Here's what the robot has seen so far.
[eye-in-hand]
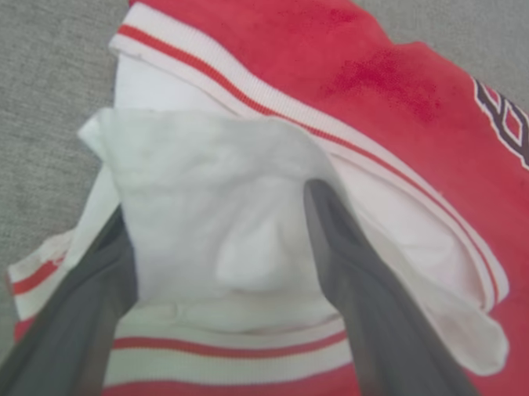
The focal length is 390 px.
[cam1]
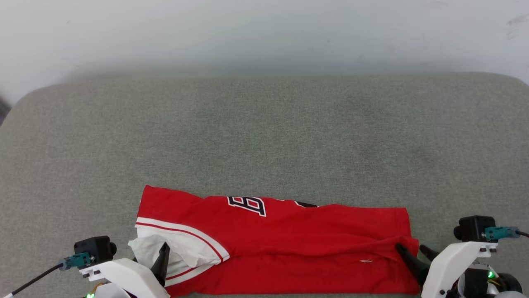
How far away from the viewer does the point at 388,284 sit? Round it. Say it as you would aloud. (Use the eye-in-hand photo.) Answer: Seven centimetres.
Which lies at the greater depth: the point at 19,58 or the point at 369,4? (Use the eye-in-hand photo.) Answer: The point at 369,4.
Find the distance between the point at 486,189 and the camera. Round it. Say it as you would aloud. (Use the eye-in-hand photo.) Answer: Nineteen centimetres.
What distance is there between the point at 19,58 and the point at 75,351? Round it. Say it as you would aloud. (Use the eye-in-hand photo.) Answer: Eleven centimetres.
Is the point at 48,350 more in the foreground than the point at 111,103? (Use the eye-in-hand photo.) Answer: Yes.
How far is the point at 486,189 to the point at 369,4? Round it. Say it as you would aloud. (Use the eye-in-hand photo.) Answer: Eleven centimetres.
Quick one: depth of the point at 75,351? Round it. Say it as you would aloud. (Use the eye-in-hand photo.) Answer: Six centimetres.
